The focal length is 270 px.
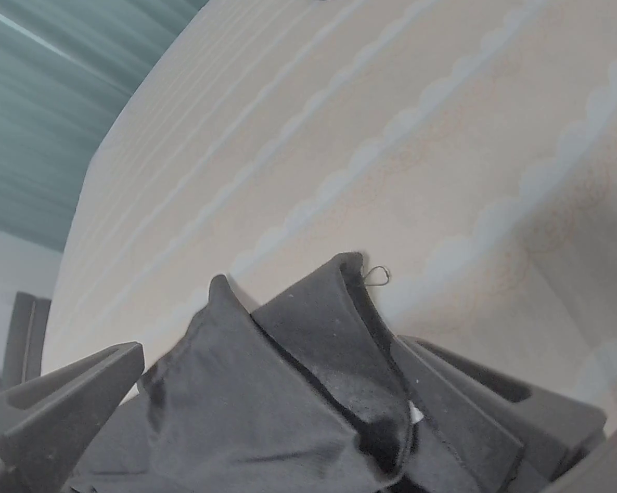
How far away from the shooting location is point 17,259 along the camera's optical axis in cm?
145.0

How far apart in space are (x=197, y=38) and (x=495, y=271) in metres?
0.82

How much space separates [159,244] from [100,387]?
0.25 metres

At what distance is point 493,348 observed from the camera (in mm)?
99

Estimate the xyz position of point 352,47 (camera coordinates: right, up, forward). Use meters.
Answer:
(0.043, 0.162, 0.190)

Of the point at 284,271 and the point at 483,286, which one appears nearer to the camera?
the point at 483,286

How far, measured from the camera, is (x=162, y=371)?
0.19 metres

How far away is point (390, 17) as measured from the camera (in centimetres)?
17.5

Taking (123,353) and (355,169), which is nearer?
(123,353)

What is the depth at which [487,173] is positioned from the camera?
118 mm

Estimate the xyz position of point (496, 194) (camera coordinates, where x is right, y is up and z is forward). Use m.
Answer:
(0.088, 0.021, 0.114)

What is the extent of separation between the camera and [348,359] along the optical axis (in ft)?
0.41

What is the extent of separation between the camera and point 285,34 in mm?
260

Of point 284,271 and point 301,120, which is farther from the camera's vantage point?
point 301,120

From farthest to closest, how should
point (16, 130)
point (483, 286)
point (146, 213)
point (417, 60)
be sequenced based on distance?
point (16, 130) → point (146, 213) → point (417, 60) → point (483, 286)

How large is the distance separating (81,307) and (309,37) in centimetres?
58.9

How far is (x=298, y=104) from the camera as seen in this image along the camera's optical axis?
207 mm

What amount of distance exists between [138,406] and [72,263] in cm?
64.1

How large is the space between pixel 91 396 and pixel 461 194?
16.2 cm

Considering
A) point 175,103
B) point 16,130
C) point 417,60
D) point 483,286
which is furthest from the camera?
point 16,130

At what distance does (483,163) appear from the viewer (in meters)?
0.12

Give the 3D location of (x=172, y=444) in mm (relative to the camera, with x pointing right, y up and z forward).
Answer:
(-92, -150, 160)

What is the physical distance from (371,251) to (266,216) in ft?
0.28
